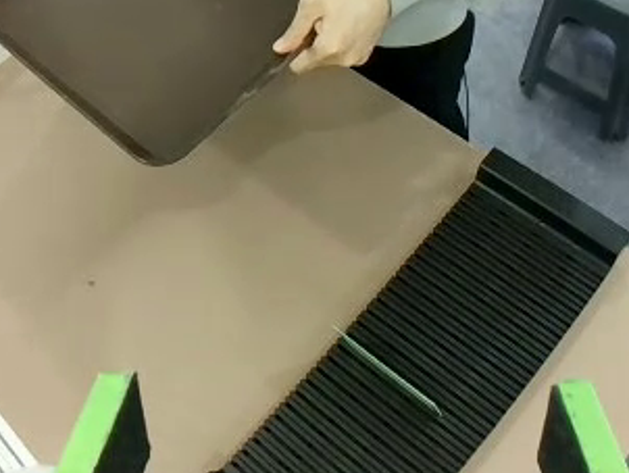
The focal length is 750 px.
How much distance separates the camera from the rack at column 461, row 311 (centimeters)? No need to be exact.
Roughly 74 cm.
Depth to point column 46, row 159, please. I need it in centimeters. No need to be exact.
Roughly 93 cm.
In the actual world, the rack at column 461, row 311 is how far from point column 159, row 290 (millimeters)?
Roughly 333 mm.
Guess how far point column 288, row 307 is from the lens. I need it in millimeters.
Roughly 789 mm.
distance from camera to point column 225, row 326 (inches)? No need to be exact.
Roughly 31 in.
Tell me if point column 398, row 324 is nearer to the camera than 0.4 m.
No.
